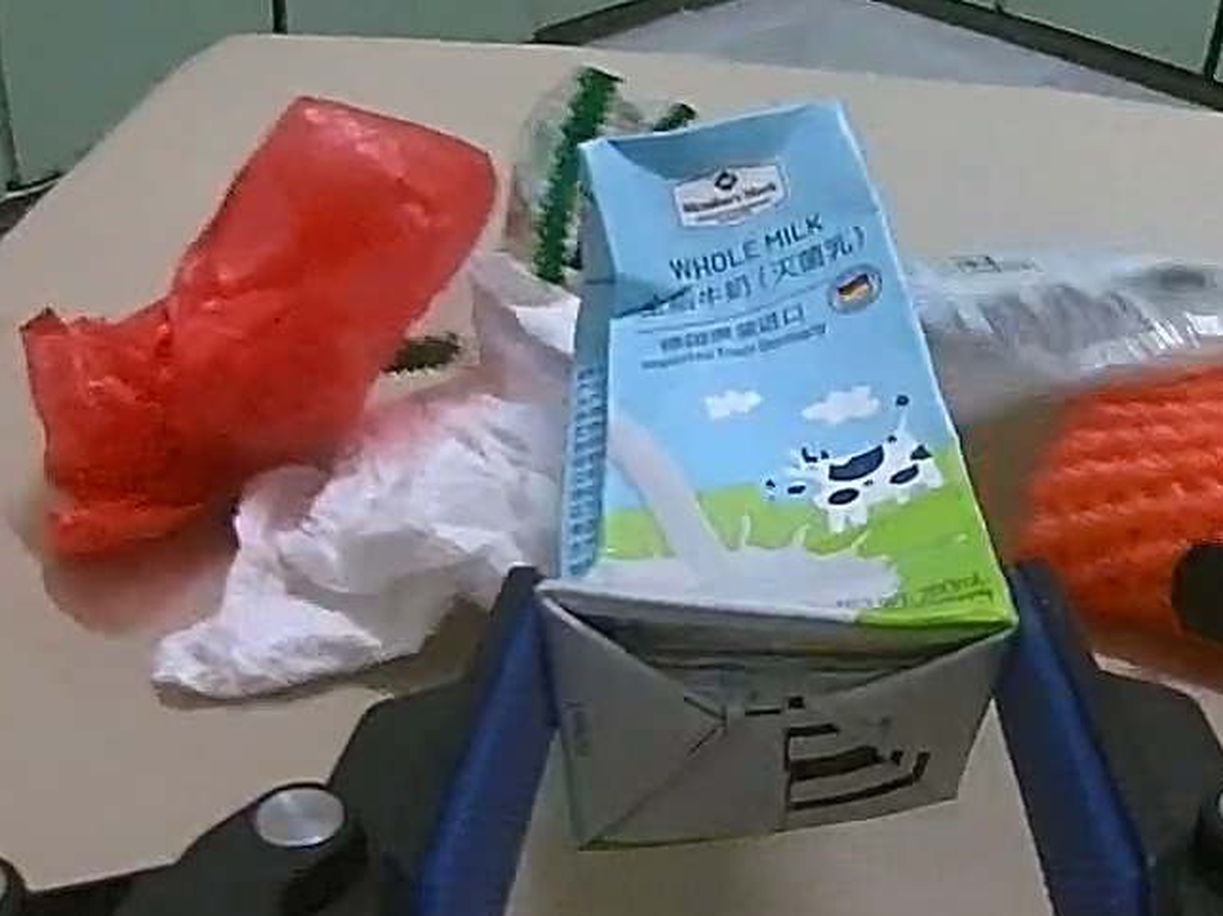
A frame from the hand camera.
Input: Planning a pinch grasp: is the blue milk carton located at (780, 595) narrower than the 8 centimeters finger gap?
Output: Yes.
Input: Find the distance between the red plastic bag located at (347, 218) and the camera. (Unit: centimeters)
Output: 20.5
